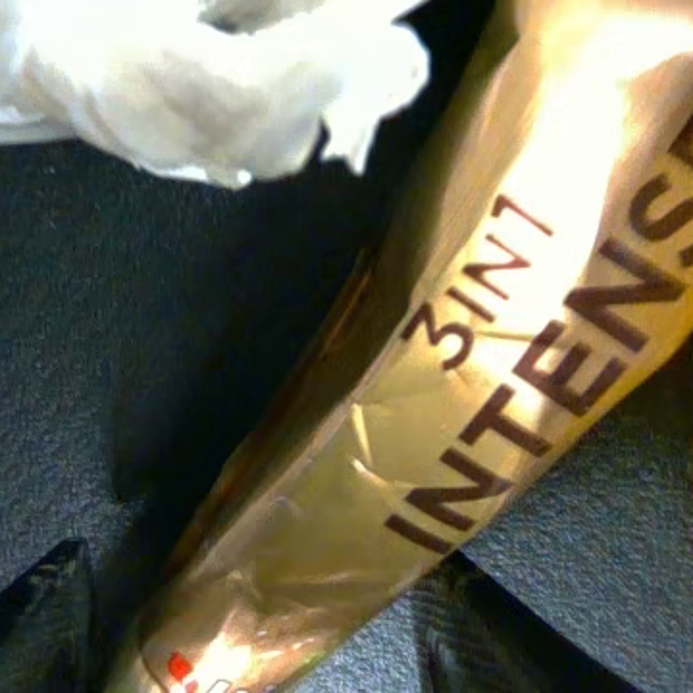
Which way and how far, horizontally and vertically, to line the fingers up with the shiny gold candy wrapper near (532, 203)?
2.9 cm to the right and 5.7 cm up should do it.
